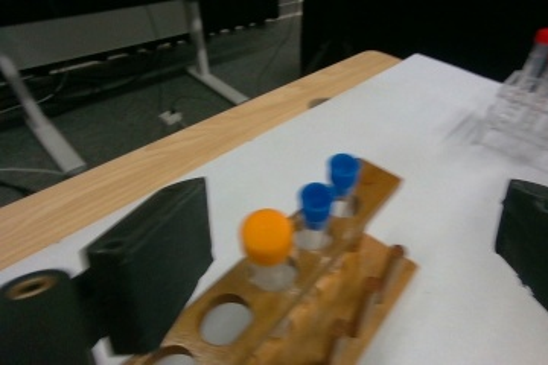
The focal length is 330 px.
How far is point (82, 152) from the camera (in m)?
1.265
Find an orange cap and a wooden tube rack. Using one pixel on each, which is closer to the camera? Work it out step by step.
Orange cap: pixel (267, 230), depth ≈ 12.8 cm
Wooden tube rack: pixel (335, 306), depth ≈ 22.4 cm
Depths: 12.8 < 22.4
Answer: orange cap
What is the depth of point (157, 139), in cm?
136.0
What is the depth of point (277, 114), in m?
0.461
